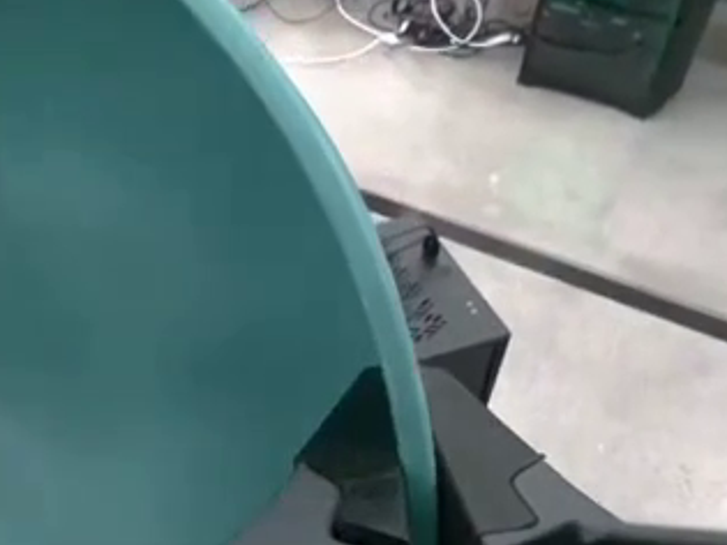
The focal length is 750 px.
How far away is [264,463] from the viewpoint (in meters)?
0.127

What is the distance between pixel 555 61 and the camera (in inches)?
94.77

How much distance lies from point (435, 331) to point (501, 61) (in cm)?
199.6

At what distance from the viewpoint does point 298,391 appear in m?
0.121

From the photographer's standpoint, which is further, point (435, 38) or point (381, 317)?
point (435, 38)

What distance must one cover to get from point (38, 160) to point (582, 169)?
2229 mm

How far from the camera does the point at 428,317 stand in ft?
3.107

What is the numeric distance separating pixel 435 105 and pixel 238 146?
239.5 cm

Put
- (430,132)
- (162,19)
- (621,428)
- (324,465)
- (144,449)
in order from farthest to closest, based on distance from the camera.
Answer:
(430,132)
(621,428)
(144,449)
(162,19)
(324,465)

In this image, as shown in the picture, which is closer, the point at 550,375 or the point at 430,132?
the point at 550,375

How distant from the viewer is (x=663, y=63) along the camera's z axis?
226.9cm

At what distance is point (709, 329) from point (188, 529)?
1.854 meters

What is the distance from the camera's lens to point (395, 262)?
3.347 feet

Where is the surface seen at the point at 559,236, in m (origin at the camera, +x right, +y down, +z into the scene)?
(0.501, -0.092, 1.974)

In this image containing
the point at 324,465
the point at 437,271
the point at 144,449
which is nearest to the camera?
the point at 324,465

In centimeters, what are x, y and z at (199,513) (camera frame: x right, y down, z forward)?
(-3.0, 4.4, 13.4)

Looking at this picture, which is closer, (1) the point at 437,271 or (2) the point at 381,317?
(2) the point at 381,317

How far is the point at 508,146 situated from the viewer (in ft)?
7.488

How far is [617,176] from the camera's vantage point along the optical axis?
2.215 meters

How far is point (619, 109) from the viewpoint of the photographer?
250.4 centimetres

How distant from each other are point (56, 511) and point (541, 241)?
188.9 cm

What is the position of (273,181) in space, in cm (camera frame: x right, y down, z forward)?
(-1.4, -1.3, 11.0)
